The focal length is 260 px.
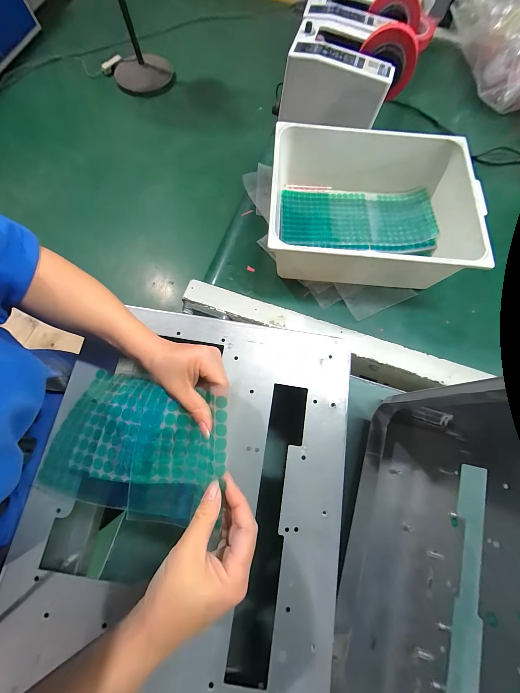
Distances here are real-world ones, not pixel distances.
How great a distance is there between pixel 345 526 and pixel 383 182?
65.9cm

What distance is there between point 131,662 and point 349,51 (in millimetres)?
897

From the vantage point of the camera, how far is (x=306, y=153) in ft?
1.687

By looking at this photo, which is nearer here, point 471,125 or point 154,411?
point 154,411

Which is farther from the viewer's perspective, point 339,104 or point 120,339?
point 339,104

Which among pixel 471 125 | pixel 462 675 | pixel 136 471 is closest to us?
pixel 136 471

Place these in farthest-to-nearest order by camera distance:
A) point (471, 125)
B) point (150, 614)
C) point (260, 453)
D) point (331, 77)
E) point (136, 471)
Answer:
point (471, 125)
point (331, 77)
point (260, 453)
point (136, 471)
point (150, 614)

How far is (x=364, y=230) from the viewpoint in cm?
53.6

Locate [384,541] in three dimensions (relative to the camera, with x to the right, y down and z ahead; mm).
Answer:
(193, 304, 394)

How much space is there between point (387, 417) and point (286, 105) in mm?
695

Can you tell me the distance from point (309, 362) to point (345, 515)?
10.00 inches

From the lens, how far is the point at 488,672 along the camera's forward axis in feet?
0.892

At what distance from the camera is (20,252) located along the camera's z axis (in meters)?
0.253

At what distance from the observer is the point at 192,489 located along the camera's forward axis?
255mm

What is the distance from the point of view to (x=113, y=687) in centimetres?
16.6

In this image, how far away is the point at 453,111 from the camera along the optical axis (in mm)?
743

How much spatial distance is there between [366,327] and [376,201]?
29.5 cm

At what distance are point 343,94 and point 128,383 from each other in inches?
27.72

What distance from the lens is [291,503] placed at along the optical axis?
0.291m

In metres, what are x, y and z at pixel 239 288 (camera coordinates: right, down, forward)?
(-0.041, -0.113, 0.501)

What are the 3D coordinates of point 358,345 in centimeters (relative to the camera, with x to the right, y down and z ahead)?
(18.1, -0.1, 46.7)

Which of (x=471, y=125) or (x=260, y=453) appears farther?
(x=471, y=125)

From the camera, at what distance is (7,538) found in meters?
0.272
